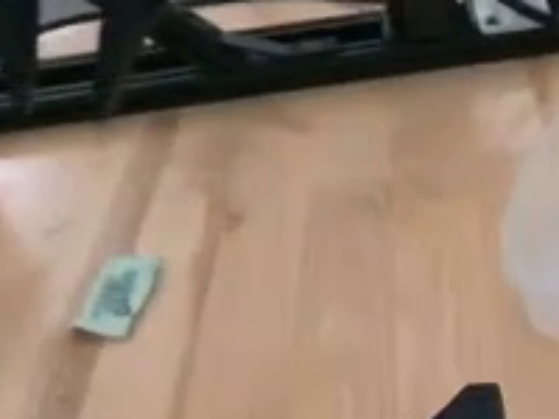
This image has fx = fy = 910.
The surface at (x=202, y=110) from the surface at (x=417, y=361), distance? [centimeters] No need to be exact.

About 31 cm apart.

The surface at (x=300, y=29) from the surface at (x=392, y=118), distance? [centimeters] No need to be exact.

About 12 cm apart.

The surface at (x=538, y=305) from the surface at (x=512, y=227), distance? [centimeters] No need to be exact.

About 5 cm apart.

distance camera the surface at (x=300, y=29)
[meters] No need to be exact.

Maybe 0.66 m.

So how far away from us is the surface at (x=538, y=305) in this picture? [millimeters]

Approximately 384 mm.

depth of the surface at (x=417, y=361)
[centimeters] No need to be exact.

It's roughly 39 cm from the lens.

